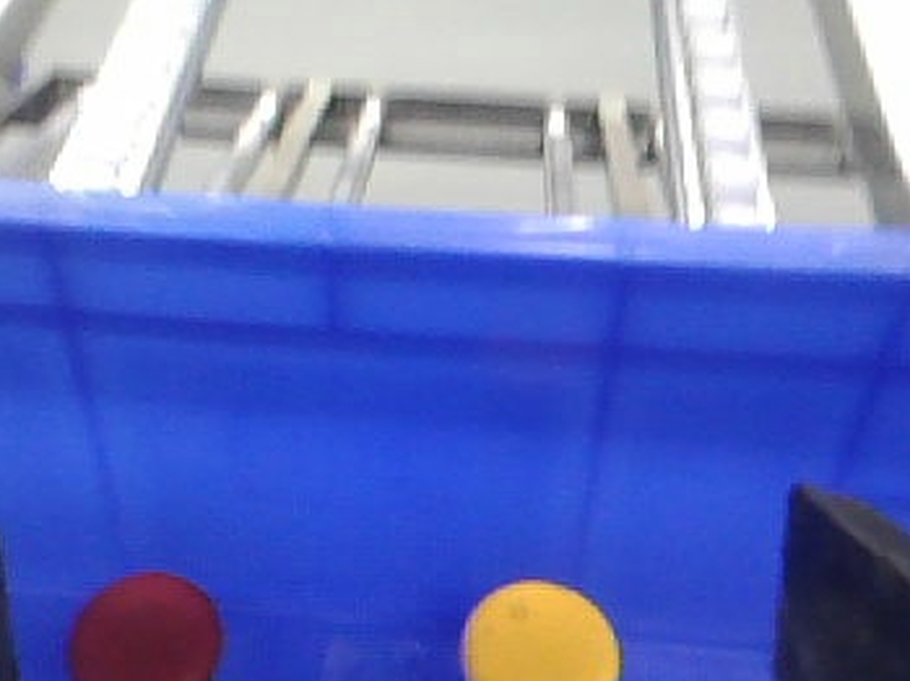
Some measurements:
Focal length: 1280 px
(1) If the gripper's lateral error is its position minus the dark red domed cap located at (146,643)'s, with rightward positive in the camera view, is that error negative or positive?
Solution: positive
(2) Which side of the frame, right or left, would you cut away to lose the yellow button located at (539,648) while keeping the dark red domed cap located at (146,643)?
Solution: right
